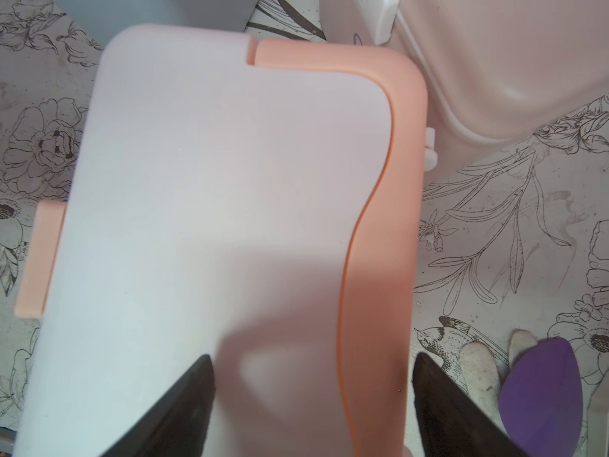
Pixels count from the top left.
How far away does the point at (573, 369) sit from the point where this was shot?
around 23 cm
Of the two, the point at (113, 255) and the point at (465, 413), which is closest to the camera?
the point at (465, 413)
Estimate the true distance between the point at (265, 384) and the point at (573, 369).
around 30 cm
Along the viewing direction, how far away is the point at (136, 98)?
around 11 cm
